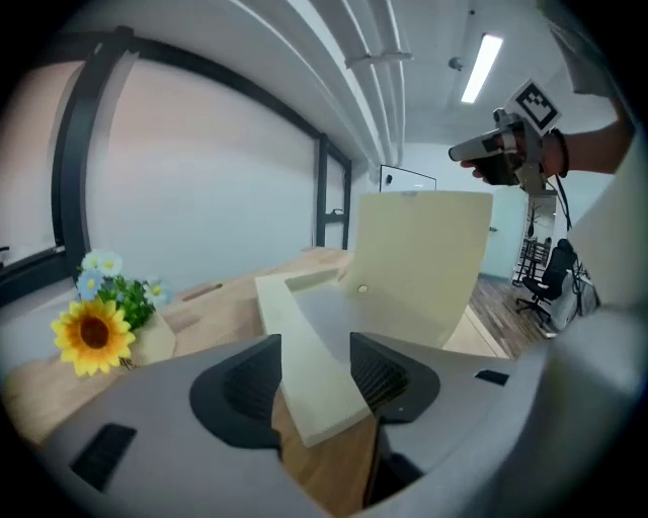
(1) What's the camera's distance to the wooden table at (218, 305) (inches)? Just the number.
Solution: 12.4
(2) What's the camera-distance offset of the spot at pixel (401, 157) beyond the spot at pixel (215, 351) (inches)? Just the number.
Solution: 77.7
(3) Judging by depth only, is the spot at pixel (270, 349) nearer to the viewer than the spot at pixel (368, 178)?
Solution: Yes.
